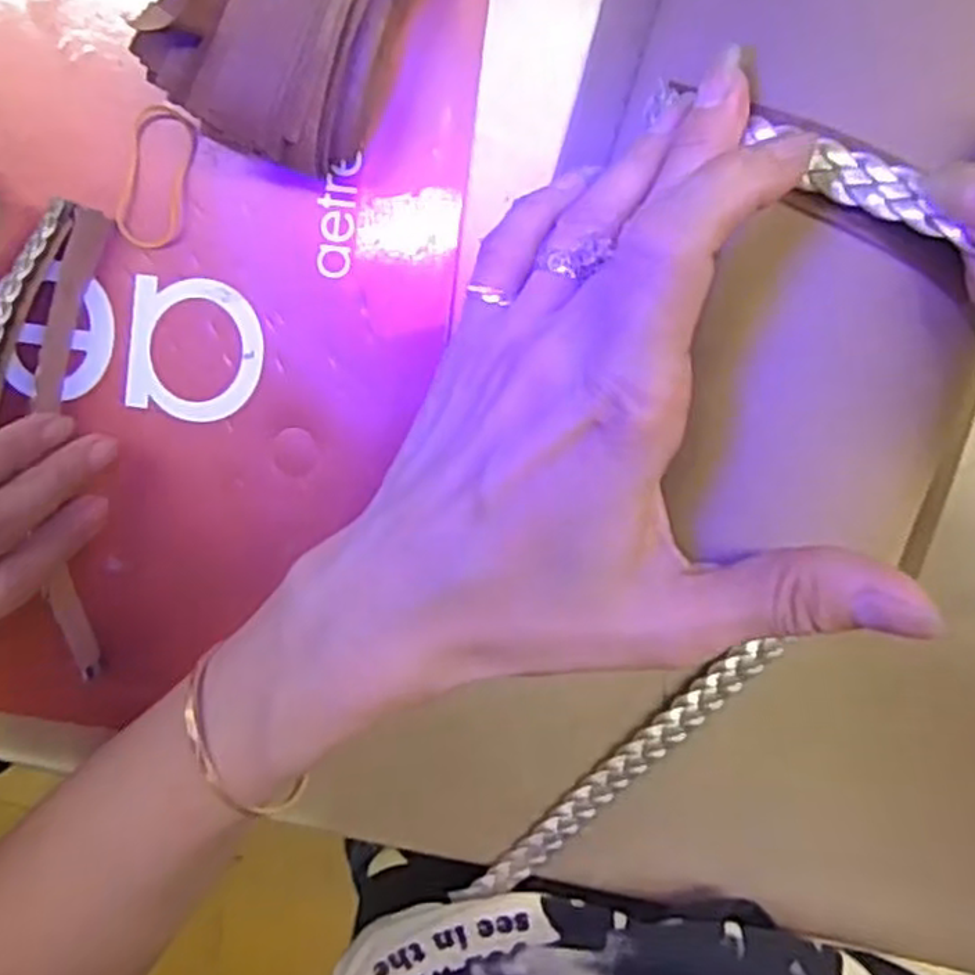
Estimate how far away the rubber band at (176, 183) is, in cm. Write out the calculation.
Edge pixels: (172, 104), (142, 251)
Physical size ≈ 5.7 cm
Apparent size = sqrt((172 - 142)^2 + (251 - 104)^2) = 150 px
Focal length ≈ 880 px
Distance = focal length * physical size / apparent size = 880 * 5.7 / 150 = 33.4 cm
